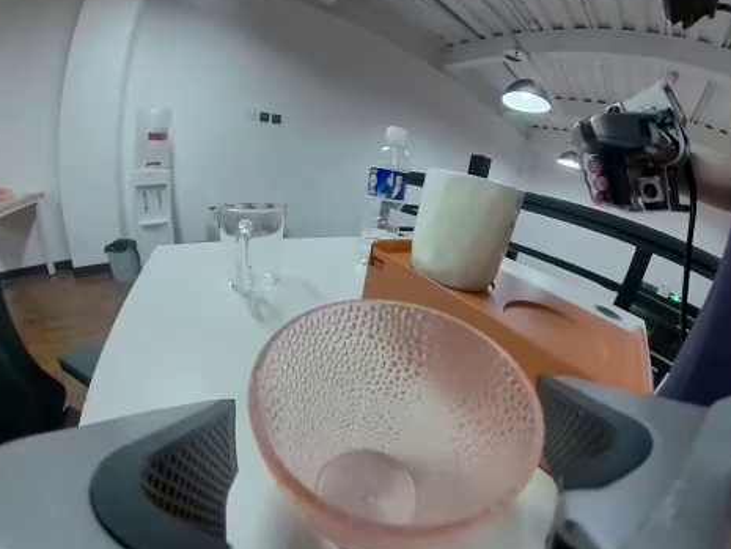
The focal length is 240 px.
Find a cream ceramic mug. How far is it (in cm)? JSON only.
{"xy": [466, 221], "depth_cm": 16.4}
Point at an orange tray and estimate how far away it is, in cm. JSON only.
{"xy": [546, 332], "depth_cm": 14.1}
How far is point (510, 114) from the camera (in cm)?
387.5
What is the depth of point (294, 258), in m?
0.378
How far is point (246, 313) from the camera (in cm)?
21.8
